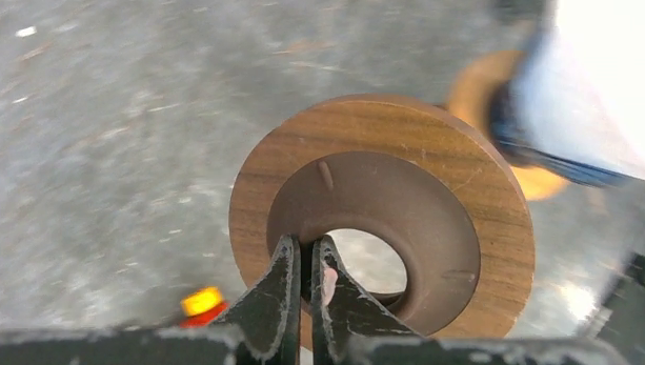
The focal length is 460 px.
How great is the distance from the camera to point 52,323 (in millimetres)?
330

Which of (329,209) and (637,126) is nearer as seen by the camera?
(329,209)

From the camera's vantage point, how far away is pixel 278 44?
409 mm

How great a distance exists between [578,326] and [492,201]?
0.43 m

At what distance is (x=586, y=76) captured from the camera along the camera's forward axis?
20.5 centimetres

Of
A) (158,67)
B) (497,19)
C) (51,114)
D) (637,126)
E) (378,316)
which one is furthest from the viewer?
(497,19)

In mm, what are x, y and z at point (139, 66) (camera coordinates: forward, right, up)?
(371, -151, 95)

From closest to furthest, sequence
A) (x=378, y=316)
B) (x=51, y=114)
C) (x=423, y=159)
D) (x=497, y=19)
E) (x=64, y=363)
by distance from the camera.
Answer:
1. (x=64, y=363)
2. (x=378, y=316)
3. (x=423, y=159)
4. (x=51, y=114)
5. (x=497, y=19)

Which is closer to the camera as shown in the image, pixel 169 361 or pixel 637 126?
pixel 169 361

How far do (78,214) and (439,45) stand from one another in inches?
14.35

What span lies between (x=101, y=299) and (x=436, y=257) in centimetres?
29.6

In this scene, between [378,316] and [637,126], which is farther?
[637,126]

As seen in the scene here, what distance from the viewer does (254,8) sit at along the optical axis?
0.41m

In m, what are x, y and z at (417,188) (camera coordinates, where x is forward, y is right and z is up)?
(0.134, 0.028, -0.002)

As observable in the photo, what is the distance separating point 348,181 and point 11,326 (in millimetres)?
316

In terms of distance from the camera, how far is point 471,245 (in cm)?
13.6

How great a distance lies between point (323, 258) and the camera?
117 millimetres

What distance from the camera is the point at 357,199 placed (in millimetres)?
137

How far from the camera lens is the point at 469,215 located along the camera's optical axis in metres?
0.13

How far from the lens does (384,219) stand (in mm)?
136

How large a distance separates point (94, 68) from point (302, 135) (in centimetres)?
29.3

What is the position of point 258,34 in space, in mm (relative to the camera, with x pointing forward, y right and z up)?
(405, -57, 132)

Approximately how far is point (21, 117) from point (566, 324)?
53.3cm
